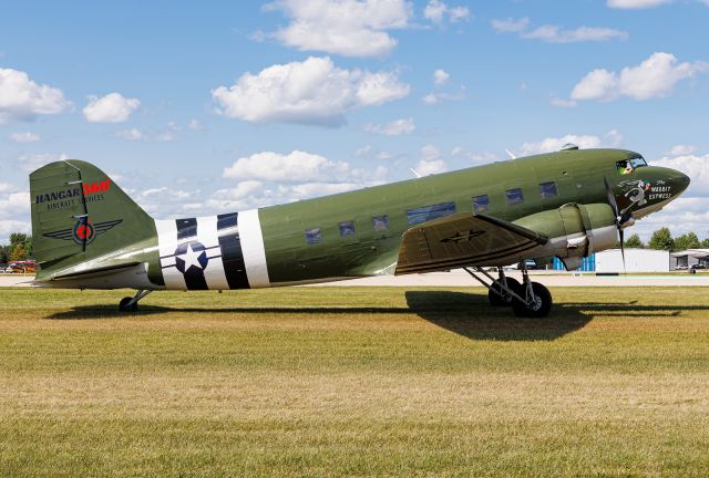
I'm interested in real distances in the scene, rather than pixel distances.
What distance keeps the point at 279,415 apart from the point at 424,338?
290 inches

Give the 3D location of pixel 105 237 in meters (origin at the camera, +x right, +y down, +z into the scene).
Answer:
(-7.04, -0.05, 19.36)

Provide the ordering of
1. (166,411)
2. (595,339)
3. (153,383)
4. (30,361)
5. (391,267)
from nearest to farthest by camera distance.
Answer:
(166,411), (153,383), (30,361), (595,339), (391,267)

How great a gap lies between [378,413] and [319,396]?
1329mm

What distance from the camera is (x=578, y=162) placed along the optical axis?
745 inches

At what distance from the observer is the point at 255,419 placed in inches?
318

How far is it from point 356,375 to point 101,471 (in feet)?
18.2

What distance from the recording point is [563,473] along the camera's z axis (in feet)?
19.9

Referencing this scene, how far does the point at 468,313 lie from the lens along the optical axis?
19719mm

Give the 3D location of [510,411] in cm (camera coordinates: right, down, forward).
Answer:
(194, 215, 855)

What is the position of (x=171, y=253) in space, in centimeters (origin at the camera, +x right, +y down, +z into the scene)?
(-513, 42, 1912)

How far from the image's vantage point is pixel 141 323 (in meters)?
17.6

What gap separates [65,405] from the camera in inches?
351

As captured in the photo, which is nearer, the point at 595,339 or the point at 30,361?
the point at 30,361

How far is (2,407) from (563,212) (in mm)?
14050

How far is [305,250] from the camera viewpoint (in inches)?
742

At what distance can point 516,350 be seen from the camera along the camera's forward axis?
44.8 feet

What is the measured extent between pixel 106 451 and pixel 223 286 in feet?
41.6

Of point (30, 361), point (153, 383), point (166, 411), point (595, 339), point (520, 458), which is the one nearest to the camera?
point (520, 458)

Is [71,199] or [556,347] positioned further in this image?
[71,199]

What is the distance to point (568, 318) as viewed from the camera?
1847cm

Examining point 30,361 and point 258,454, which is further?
point 30,361

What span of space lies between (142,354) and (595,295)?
64.9 ft
